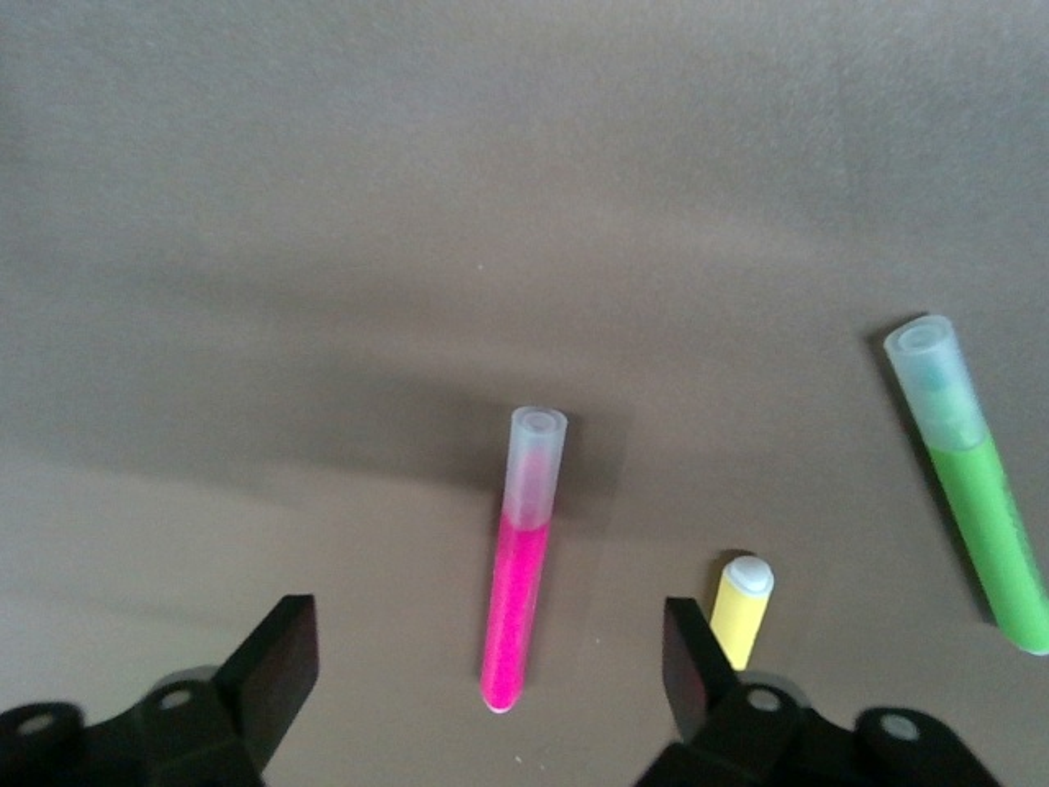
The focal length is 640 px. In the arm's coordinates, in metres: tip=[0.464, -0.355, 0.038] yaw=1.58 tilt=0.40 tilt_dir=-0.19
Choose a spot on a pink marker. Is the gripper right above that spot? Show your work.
Pink marker: at (520, 564)
Where the gripper would land: (505, 543)
Error right in the image ≈ 0.005 m
Error up in the image ≈ -0.008 m
Image right, in the arm's axes = (cos(yaw), sin(yaw)) = (cos(1.58), sin(1.58)) = (-0.009, 1.000)
Image up, in the arm's axes = (-sin(yaw), cos(yaw)) = (-1.000, -0.009)
Move = error right × image right + error up × image up = 0.005 × (-0.009, 1.000) + (-0.008) × (-1.000, -0.009) = (0.008, 0.005) m
New position = tip + move = (0.464, -0.355) + (0.008, 0.005) = (0.472, -0.350) m
Distance to move = √(0.008² + 0.005²) = 0.009 m
Lined up (within 0.02 m)? 0.009 < 0.02, so yes
